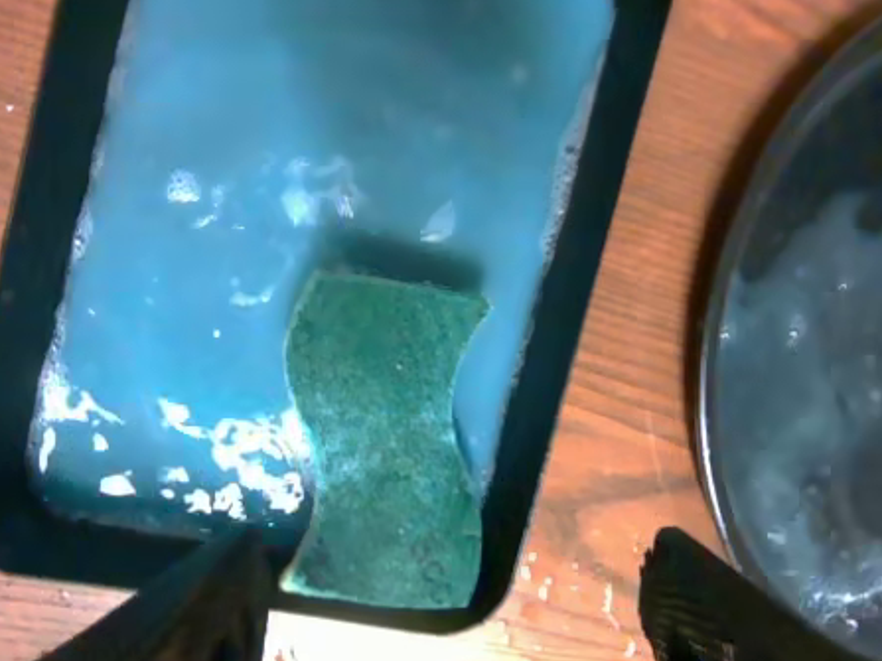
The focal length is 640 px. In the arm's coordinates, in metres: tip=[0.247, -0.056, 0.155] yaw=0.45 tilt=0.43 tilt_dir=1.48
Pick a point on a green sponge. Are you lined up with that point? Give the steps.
Green sponge: at (387, 431)
Spot straight below the gripper: (367, 392)
Offset right in the image ≈ 0.006 m
Offset up in the image ≈ -0.014 m
Image right, in the arm's axes = (cos(yaw), sin(yaw)) = (cos(0.45), sin(0.45)) = (0.900, 0.435)
Image up, in the arm's axes = (-sin(yaw), cos(yaw)) = (-0.435, 0.900)
Move = offset right × image right + offset up × image up = 0.006 × (0.900, 0.435) + (-0.014) × (-0.435, 0.900) = (0.011, -0.010) m
Target = tip + move = (0.247, -0.056) + (0.011, -0.010) = (0.258, -0.066) m
Length of the move = √(0.011² + (-0.010)²) = 0.015 m
Lined up (within 0.02 m)? 0.015 < 0.02, so yes
